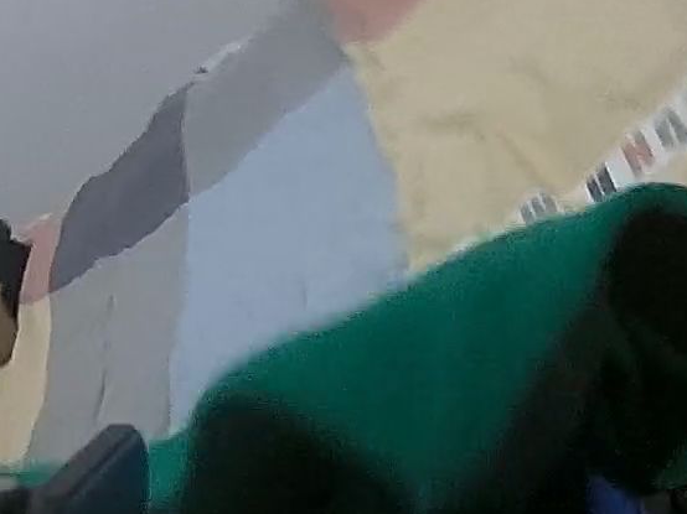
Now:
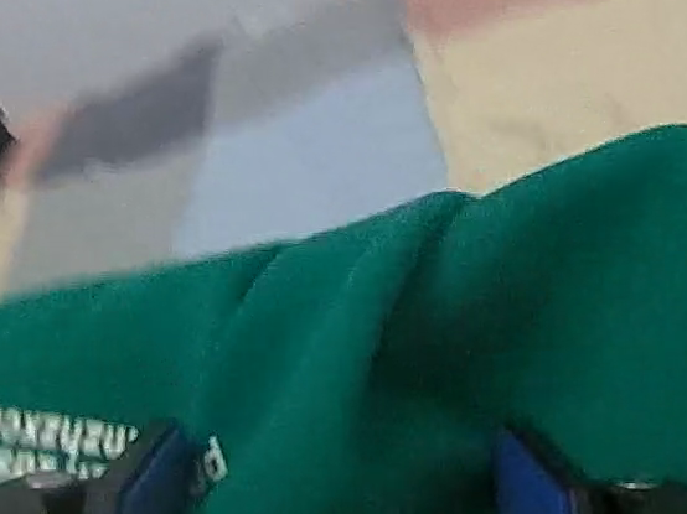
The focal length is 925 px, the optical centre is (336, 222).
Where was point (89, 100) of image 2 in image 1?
[84, 192]
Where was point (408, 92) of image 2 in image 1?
[351, 105]
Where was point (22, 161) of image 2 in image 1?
[38, 272]
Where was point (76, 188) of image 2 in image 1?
[86, 286]
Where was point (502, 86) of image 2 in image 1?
[433, 76]
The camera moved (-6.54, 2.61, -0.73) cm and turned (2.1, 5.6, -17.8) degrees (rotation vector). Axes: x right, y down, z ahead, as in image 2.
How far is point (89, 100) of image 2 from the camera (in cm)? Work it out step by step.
Same point in image 1: (84, 192)
Lens distortion: too large to triangulate
Depth: about 76.1 cm
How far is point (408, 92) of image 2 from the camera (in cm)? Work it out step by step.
Same point in image 1: (351, 105)
Lens distortion: small
With the camera's turn undone = (351, 105) rotated by (-2.1, -5.6, 17.8) degrees = (292, 135)
Shift in x = 292 - 408 = -116 px
Pixels from centre = 292 - 336 = -44 px
Depth = (focal length * move right - pixels from centre * move ahead) / shift = (925 * (-6.54) - (-44) * (-0.73)) / (-116) = (-6049.5 - 32.12) / (-116) = -6081.62 / (-116) = 52.4 cm
